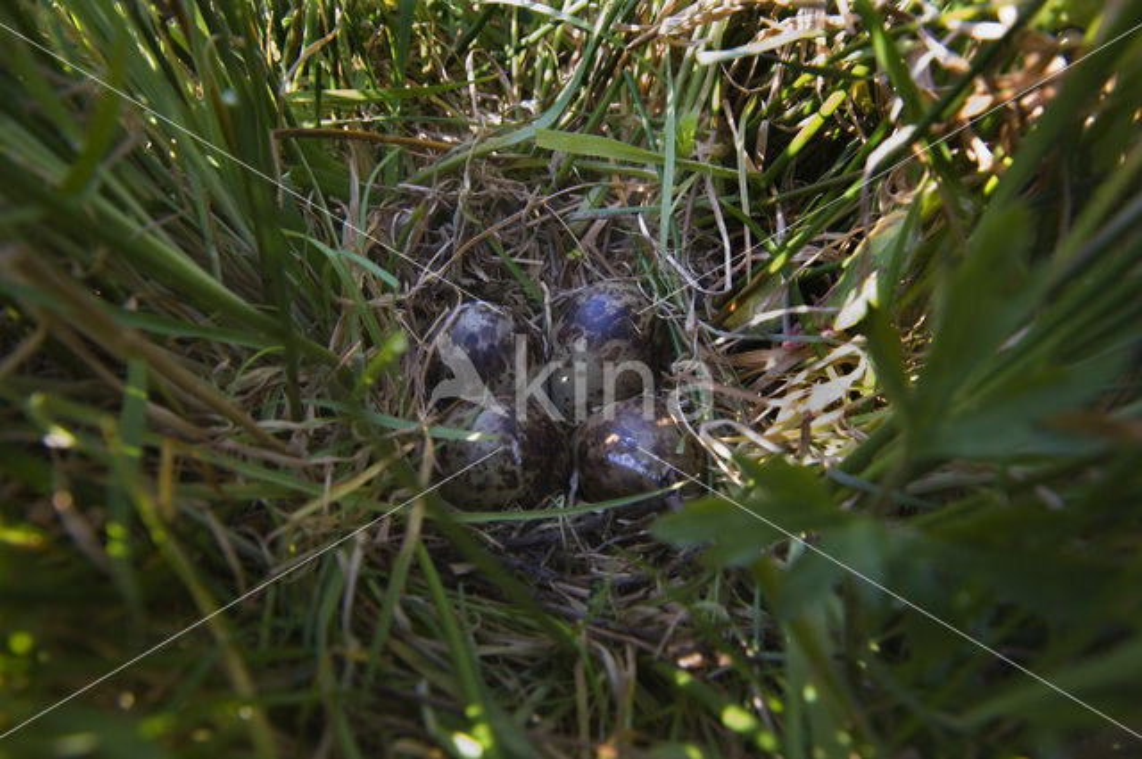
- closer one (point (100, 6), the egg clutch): point (100, 6)
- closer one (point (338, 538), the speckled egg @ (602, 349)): point (338, 538)
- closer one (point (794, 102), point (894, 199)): point (894, 199)
